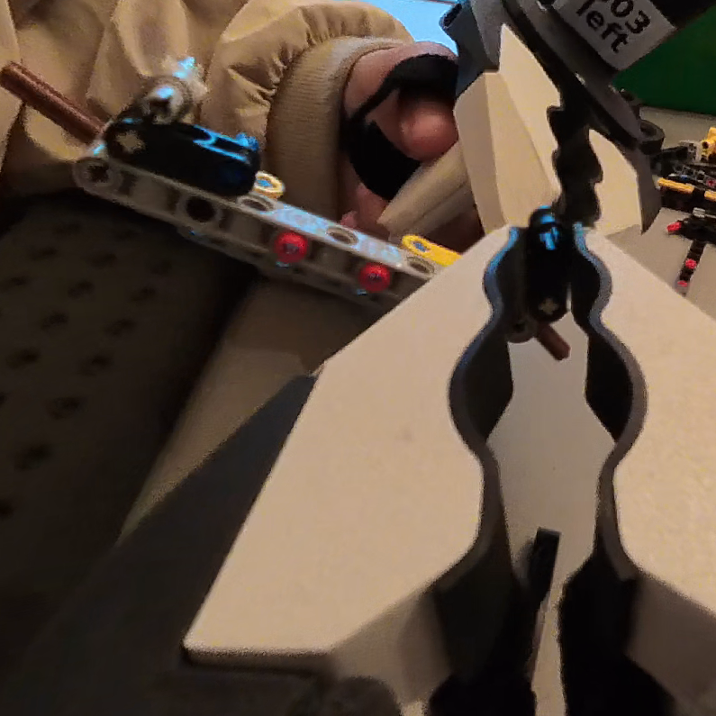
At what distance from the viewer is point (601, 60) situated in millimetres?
265

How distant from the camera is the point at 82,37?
0.36 m

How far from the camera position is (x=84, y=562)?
24.1 cm

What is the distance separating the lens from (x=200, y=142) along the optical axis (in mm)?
141

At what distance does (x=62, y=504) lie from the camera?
246 millimetres

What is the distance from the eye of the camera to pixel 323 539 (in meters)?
0.08

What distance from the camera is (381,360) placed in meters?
0.10

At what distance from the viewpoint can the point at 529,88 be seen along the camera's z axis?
190mm
